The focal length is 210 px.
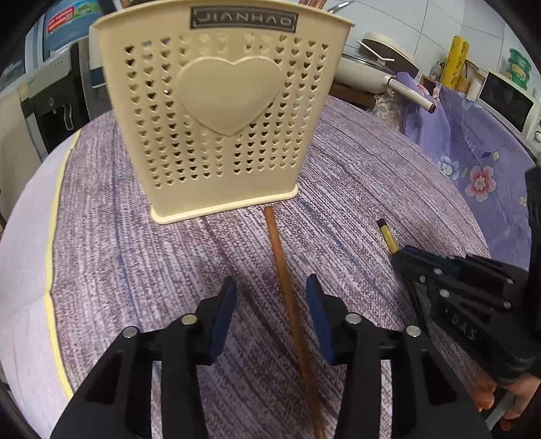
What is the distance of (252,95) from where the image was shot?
0.096 m

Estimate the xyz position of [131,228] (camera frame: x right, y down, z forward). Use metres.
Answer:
(-0.115, 0.001, 0.143)

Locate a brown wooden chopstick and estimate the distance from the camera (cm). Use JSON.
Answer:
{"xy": [287, 290], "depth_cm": 13.0}

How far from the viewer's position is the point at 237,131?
0.114 m

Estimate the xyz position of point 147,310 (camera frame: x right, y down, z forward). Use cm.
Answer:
(-8.0, 5.4, 10.9)

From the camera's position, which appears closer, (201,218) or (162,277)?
(162,277)

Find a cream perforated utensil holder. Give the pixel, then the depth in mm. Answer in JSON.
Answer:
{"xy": [220, 115], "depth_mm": 100}

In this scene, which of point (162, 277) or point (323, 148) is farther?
point (323, 148)

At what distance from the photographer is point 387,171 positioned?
9.65 inches

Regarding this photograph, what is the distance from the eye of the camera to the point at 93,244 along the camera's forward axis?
12.7 cm

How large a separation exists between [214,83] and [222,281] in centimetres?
11.8

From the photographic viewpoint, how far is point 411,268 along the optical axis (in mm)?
128

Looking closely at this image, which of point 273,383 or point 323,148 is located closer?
point 273,383

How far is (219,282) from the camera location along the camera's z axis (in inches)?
5.12

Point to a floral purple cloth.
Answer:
[473, 162]

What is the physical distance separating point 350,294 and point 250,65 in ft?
0.513

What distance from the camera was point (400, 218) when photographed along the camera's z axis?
0.190 meters

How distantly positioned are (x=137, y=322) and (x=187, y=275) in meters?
0.049

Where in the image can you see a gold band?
(387, 235)

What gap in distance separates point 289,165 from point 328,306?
4.30 inches

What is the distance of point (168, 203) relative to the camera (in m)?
0.141
